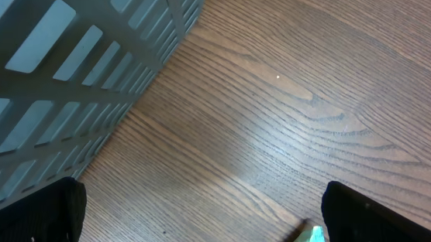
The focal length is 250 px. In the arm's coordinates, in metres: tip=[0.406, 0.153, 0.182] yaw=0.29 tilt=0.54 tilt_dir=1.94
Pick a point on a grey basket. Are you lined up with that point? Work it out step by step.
Grey basket: at (68, 48)
Where the gripper would land: (207, 148)
Offset right in the image ≈ -0.055 m
Offset up in the image ≈ 0.057 m
Image right, in the arm's axes = (cos(yaw), sin(yaw)) = (cos(0.29), sin(0.29)) = (0.958, 0.286)
Image up, in the arm's axes = (-sin(yaw), cos(yaw)) = (-0.286, 0.958)
Move = offset right × image right + offset up × image up = -0.055 × (0.958, 0.286) + 0.057 × (-0.286, 0.958) = (-0.069, 0.039) m
Target = tip + move = (0.406, 0.153) + (-0.069, 0.039) = (0.337, 0.192) m
Length of the move = √((-0.069)² + 0.039²) = 0.079 m
Lined up (within 0.02 m)? 0.079 ≥ 0.02, so no
